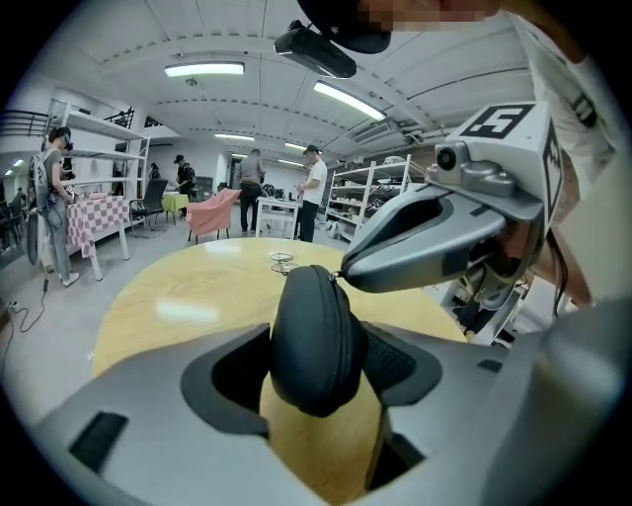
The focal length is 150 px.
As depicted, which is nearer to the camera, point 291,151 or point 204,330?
point 204,330

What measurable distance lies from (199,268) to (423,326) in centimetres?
42.6

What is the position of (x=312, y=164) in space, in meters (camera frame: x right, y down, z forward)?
(-0.004, -1.290, 2.023)

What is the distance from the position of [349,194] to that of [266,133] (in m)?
3.465

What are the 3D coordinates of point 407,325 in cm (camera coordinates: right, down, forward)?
(16.1, 12.6, 21.3)

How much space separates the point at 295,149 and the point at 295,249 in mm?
5991

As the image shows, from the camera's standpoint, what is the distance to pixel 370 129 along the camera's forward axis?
2.556 metres

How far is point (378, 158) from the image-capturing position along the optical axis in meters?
3.518

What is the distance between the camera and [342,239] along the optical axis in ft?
13.430

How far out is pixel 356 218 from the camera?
337.8cm

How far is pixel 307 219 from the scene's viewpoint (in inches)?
86.57

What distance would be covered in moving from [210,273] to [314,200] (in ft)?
6.616

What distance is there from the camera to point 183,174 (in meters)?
2.862

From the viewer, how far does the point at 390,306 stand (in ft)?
0.853

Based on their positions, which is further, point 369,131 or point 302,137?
point 302,137

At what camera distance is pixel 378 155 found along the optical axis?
11.393 ft

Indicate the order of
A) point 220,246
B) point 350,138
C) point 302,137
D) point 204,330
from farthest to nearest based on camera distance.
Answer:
point 302,137 > point 350,138 > point 220,246 > point 204,330
